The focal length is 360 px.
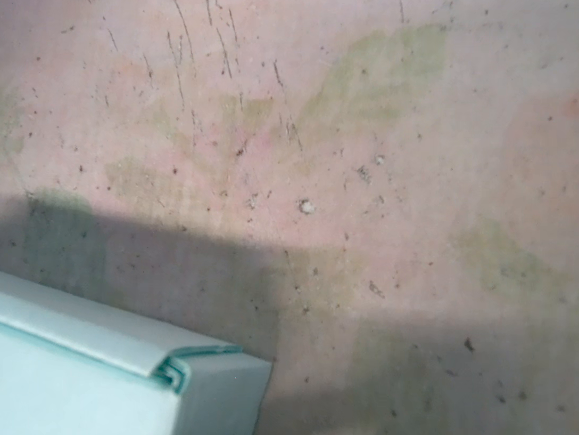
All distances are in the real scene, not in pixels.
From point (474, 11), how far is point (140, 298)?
13.5cm

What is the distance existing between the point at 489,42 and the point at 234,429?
0.415 ft

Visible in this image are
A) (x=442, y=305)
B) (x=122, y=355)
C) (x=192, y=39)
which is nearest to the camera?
(x=122, y=355)

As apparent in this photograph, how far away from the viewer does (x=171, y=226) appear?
122mm

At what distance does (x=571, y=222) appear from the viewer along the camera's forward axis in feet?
0.316

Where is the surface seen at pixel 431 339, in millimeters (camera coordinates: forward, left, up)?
(96, -39, -32)

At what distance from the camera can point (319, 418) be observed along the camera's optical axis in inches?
3.78

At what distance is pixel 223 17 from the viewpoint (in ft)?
0.455

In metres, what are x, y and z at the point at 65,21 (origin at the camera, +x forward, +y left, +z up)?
(0.156, 0.089, 0.071)

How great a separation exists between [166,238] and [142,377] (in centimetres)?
6.0

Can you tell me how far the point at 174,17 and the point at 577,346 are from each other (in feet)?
0.531

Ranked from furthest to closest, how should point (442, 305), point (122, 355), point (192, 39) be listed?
point (192, 39)
point (442, 305)
point (122, 355)

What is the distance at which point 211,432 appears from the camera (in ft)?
0.250

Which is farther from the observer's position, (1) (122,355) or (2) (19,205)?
(2) (19,205)

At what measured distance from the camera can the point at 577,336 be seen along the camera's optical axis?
8.9cm

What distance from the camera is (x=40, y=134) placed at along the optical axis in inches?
5.69

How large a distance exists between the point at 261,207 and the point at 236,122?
3.0cm

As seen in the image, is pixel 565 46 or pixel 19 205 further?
pixel 19 205

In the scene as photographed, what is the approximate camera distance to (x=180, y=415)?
0.214 ft

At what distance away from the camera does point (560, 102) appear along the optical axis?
106mm

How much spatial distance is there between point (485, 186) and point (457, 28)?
48mm

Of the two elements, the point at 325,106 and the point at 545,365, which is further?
the point at 325,106

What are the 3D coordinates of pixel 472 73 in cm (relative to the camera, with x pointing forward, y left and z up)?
(11.3, -5.5, 3.9)
